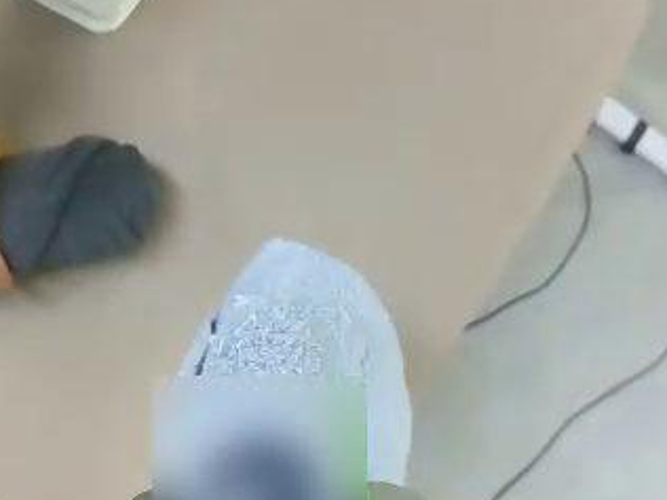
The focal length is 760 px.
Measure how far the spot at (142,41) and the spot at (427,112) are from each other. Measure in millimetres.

209 millimetres

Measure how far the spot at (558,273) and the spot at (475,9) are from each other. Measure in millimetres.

942 millimetres

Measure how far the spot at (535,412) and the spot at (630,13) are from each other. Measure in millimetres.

974 millimetres

